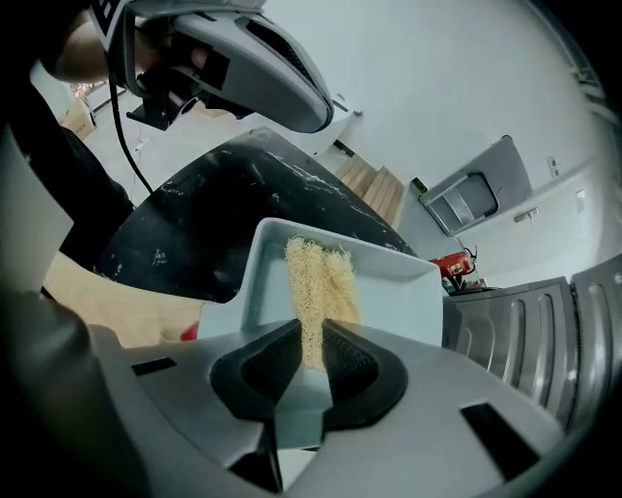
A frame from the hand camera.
Not the pixel distance, the real one: how far is the spot at <309, 289> from the spot at <373, 195>?
=> around 1372 mm
Not the pixel distance, the real one: how far is the spot at <424, 299> from the spot at <191, 315>?
=> around 214 mm
Not the pixel distance, the real one: how far is the spot at <272, 199> from the spot at <384, 290>?
=> around 152 mm
how far away is the spot at <309, 289> from the camera in this shot
=> around 111 mm
Tell me whether the spot at <272, 199> is closer to the camera than the spot at <398, 177>. Reply YES or NO.
=> YES
From this vantage point, how far off is the spot at <191, 315>?
=> around 60 mm
How much distance separates the camera from the spot at <373, 195>?
=> around 1256 mm
